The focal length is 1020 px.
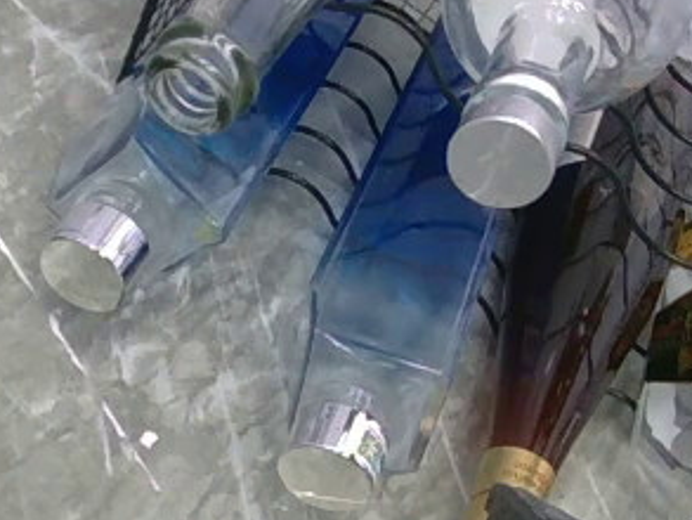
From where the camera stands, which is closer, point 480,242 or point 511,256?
point 480,242

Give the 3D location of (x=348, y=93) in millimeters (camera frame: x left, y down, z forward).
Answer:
(1, -72, 466)

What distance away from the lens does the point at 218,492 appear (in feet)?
1.27

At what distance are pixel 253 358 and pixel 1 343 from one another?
10.7cm

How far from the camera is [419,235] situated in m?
0.41

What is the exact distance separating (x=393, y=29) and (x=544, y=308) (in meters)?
0.15

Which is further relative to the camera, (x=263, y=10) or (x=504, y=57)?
(x=504, y=57)

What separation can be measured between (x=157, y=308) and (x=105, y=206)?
7.9 centimetres

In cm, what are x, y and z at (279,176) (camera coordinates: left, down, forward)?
(3.2, -3.8, 47.8)

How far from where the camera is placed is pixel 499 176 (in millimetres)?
328

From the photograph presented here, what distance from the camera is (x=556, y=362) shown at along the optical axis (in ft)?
1.45

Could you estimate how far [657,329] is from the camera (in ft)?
1.67

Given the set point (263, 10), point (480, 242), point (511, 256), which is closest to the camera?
point (263, 10)

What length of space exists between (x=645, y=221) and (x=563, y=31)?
0.17 metres

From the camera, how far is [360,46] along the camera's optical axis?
18.81 inches

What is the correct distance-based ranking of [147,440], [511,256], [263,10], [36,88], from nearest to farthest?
1. [263,10]
2. [147,440]
3. [36,88]
4. [511,256]

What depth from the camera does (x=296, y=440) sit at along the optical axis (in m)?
0.34

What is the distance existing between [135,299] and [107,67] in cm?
12.8

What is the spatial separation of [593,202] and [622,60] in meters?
0.12

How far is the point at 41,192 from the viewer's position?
0.43m

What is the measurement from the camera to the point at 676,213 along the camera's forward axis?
52.5 cm

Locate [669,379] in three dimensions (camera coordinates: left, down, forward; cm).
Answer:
(-14.4, 5.5, 47.5)

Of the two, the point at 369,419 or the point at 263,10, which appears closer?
the point at 263,10
